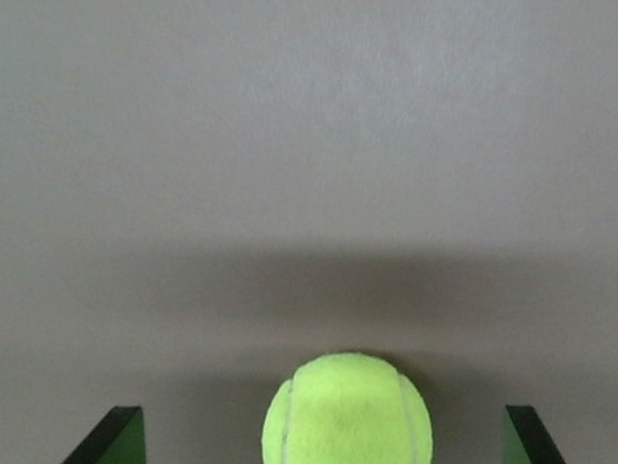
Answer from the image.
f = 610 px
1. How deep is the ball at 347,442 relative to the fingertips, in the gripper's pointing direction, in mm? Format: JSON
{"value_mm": 49}
